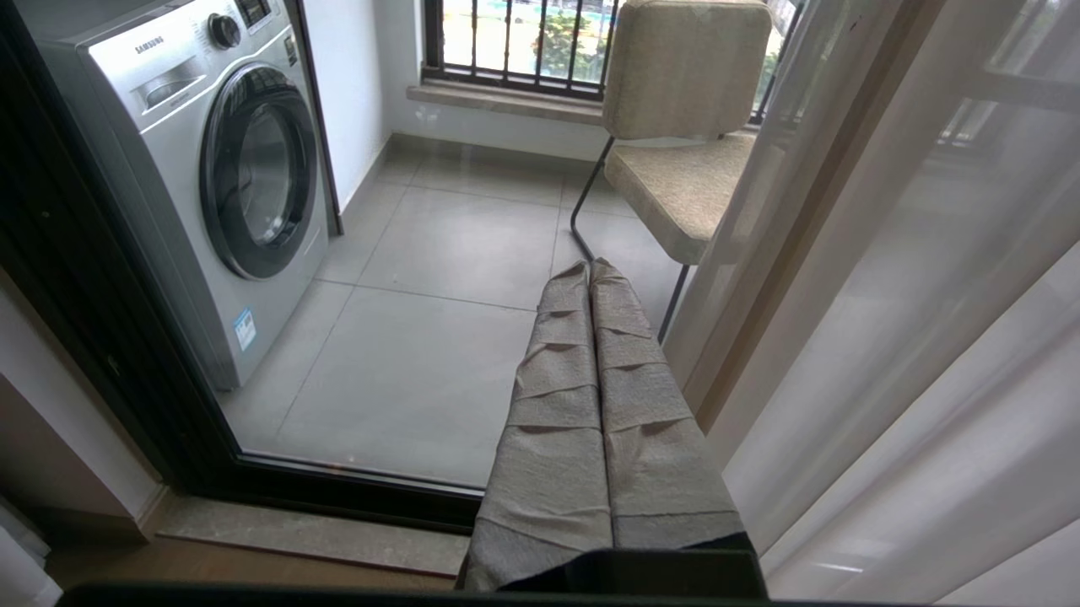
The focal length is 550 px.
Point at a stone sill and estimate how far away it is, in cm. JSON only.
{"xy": [295, 532], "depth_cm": 106.5}
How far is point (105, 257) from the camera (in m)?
0.744
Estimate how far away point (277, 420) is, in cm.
127.5
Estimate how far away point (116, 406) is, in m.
0.907
